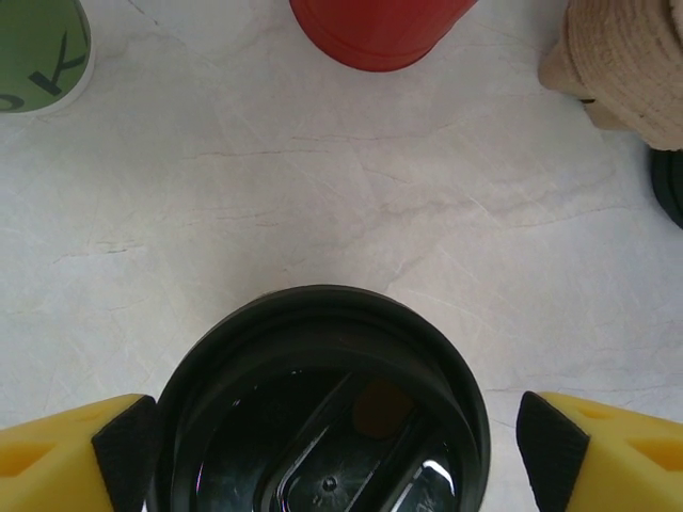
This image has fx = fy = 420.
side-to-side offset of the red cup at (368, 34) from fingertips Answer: 0.6 in to the right.
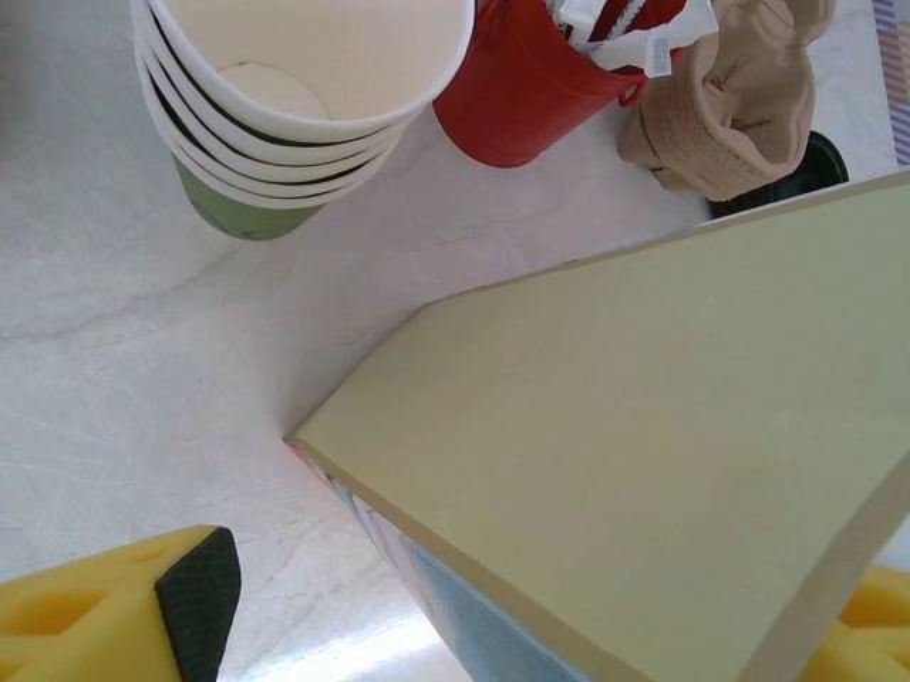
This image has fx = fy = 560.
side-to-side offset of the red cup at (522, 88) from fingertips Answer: 1.5 in to the right.
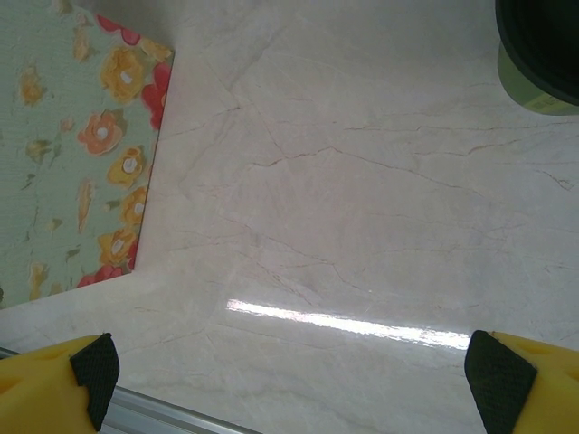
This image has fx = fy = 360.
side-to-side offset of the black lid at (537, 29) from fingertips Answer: 3.1 in to the right.
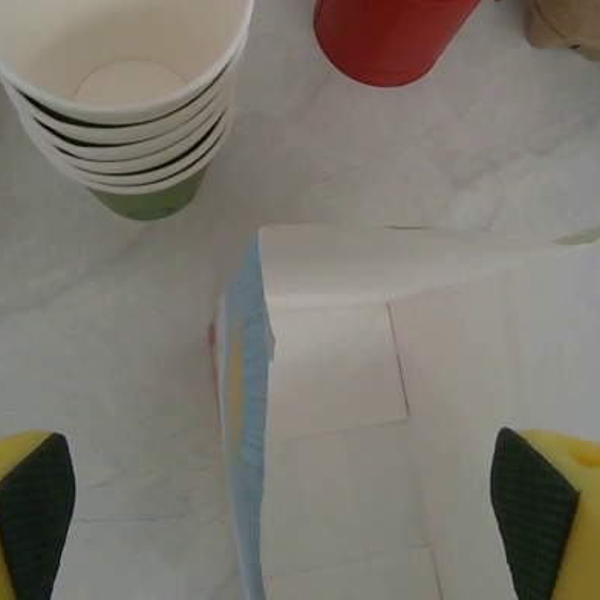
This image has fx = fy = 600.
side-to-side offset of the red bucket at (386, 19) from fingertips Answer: 2.4 in to the right.
